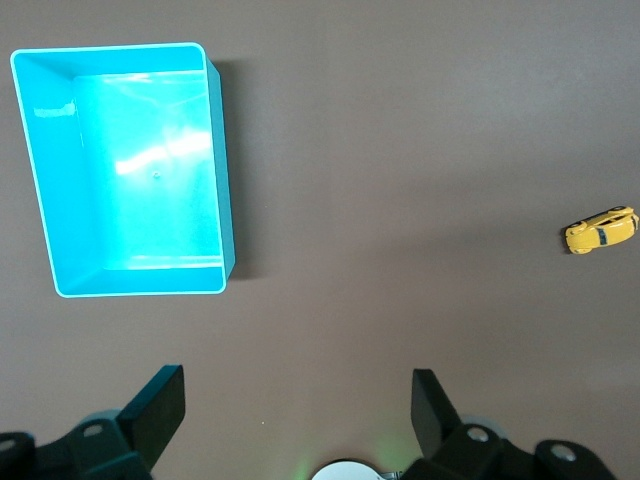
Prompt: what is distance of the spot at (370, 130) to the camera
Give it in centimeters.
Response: Looks like 58.2 centimeters.

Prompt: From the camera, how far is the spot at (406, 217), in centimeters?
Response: I'd estimate 61.0 centimeters.

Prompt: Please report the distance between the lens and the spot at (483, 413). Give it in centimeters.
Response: About 68.4 centimeters from the camera.

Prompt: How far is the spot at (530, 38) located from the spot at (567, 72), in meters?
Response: Roughly 0.075 meters.

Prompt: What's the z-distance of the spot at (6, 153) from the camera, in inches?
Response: It's roughly 23.4 inches from the lens.

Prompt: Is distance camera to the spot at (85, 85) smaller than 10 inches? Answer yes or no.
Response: No

